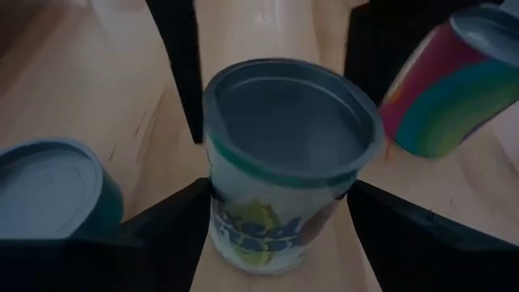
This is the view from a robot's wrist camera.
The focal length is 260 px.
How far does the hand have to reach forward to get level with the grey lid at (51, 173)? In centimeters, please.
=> Along where the gripper points, the separation between its tips and the grey lid at (51, 173) is 2.0 centimeters.
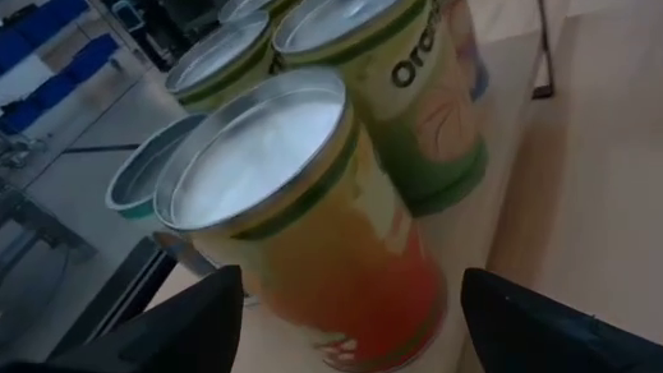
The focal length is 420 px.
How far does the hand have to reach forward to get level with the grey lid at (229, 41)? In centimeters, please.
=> Along where the gripper points, the separation between its tips and the grey lid at (229, 41) is 12.6 centimeters.
